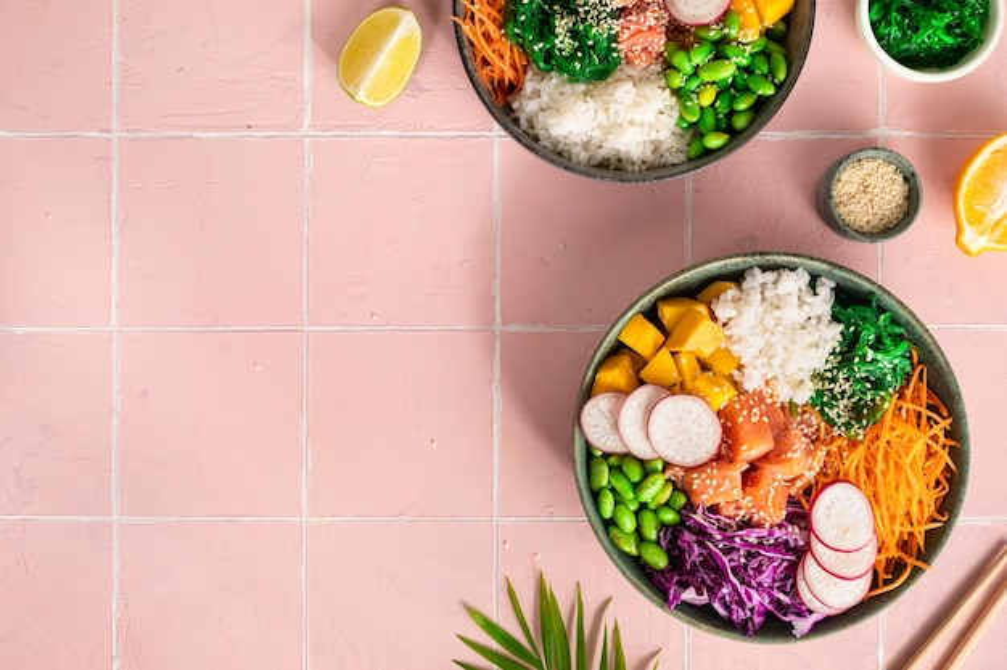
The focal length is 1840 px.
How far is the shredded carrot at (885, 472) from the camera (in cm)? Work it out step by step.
Edges: (913, 355), (913, 568)
Actual size: about 10.4 cm
Apparent size = 568 - 355 = 213 px
Distance = focal length * actual size / apparent size = 1840 * 10.4 / 213 = 89.8 cm
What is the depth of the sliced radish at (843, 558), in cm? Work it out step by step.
Edges: (807, 548), (877, 551)
Actual size: about 3.3 cm
Apparent size = sqrt((877 - 807)^2 + (551 - 548)^2) = 70 px
Distance = focal length * actual size / apparent size = 1840 * 3.3 / 70 = 86.7 cm
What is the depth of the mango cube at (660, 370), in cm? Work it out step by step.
Edges: (672, 353), (645, 382)
Actual size: about 1.9 cm
Apparent size = sqrt((672 - 645)^2 + (382 - 353)^2) = 40 px
Distance = focal length * actual size / apparent size = 1840 * 1.9 / 40 = 87.4 cm
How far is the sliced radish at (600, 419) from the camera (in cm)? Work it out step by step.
Edges: (606, 392), (606, 453)
Actual size: about 3.0 cm
Apparent size = 453 - 392 = 61 px
Distance = focal length * actual size / apparent size = 1840 * 3.0 / 61 = 90.5 cm
